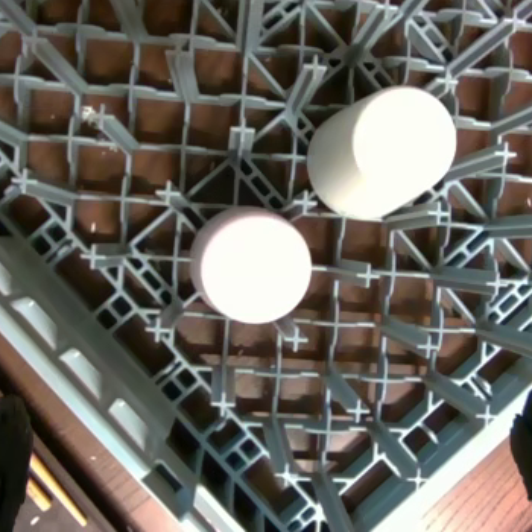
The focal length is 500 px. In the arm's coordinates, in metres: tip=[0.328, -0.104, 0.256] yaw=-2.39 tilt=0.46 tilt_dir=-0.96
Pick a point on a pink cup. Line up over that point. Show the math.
Pink cup: at (253, 265)
Where the gripper would land: (240, 315)
Gap right in the picture ≈ 0.004 m
Gap up in the picture ≈ 0.036 m
Picture right, in the arm's axes = (cos(yaw), sin(yaw)) = (cos(-2.39), sin(-2.39)) = (-0.731, -0.683)
Picture up, in the arm's axes = (-sin(yaw), cos(yaw)) = (0.683, -0.731)
Move = gap right × picture right + gap up × picture up = 0.004 × (-0.731, -0.683) + 0.036 × (0.683, -0.731) = (0.022, -0.029) m
Goal = tip + move = (0.328, -0.104) + (0.022, -0.029) = (0.350, -0.133) m
Distance to move = √(0.022² + (-0.029)²) = 0.036 m
Lined up already (within 0.02 m)? 0.036 ≥ 0.02, so no
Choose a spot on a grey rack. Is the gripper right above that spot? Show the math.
Grey rack: at (11, 213)
Where the gripper would land: (240, 315)
Gap right in the picture ≈ -0.159 m
Gap up in the picture ≈ 0.070 m
Picture right, in the arm's axes = (cos(yaw), sin(yaw)) = (cos(-2.39), sin(-2.39)) = (-0.731, -0.683)
Picture up, in the arm's axes = (-sin(yaw), cos(yaw)) = (0.683, -0.731)
Move = gap right × picture right + gap up × picture up = -0.159 × (-0.731, -0.683) + 0.070 × (0.683, -0.731) = (0.164, 0.057) m
Goal = tip + move = (0.328, -0.104) + (0.164, 0.057) = (0.492, -0.047) m
Distance to move = √(0.164² + 0.057²) = 0.174 m
Lined up (within 0.02 m)? 0.174 ≥ 0.02, so no
